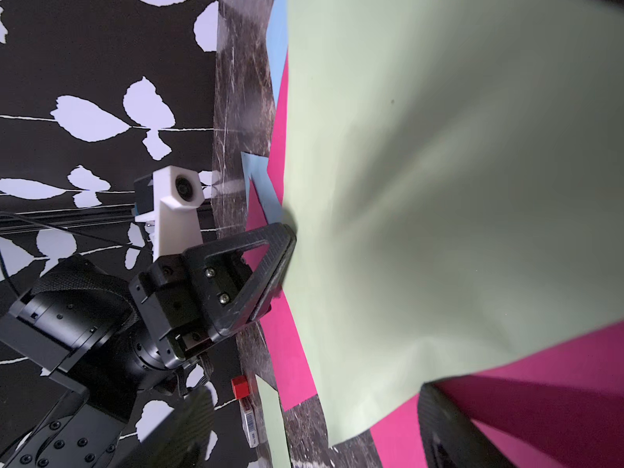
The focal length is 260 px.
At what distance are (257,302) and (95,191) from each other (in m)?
0.638

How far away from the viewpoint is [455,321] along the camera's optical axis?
8.0 centimetres

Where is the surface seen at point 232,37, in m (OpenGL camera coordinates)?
(-0.085, 0.195, -0.286)

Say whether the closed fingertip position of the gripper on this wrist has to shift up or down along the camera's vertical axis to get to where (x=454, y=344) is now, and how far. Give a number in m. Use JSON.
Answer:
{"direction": "up", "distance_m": 0.020}

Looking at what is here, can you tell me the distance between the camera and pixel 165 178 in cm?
20.4

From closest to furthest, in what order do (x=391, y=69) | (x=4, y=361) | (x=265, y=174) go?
1. (x=391, y=69)
2. (x=265, y=174)
3. (x=4, y=361)

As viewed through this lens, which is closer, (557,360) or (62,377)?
(557,360)

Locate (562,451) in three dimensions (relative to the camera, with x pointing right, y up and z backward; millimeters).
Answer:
(58, -47, -59)

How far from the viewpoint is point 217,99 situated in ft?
1.371

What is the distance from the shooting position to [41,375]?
0.563 meters

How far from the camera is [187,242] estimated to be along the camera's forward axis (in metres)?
0.221

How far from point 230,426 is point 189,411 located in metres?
0.713

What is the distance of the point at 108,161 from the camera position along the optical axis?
551 mm

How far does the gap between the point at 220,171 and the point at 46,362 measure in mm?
382

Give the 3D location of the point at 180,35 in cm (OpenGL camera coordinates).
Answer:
(-18.0, 25.3, -36.9)

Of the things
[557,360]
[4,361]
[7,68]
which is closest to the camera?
[557,360]

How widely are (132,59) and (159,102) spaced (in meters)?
0.076

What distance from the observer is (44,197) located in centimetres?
59.4

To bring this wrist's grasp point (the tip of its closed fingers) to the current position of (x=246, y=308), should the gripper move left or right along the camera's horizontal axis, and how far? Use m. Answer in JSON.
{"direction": "left", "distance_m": 0.048}

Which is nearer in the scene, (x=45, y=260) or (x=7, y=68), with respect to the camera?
(x=7, y=68)

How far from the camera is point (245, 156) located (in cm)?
30.4

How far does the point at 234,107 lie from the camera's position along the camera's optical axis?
0.322m

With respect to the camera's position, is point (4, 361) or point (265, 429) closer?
point (265, 429)

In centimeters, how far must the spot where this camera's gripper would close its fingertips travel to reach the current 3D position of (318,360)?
9.5

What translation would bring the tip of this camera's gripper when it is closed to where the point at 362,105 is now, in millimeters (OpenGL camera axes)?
(17, 98, -7)

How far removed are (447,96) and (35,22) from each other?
479 millimetres

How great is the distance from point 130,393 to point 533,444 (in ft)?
0.859
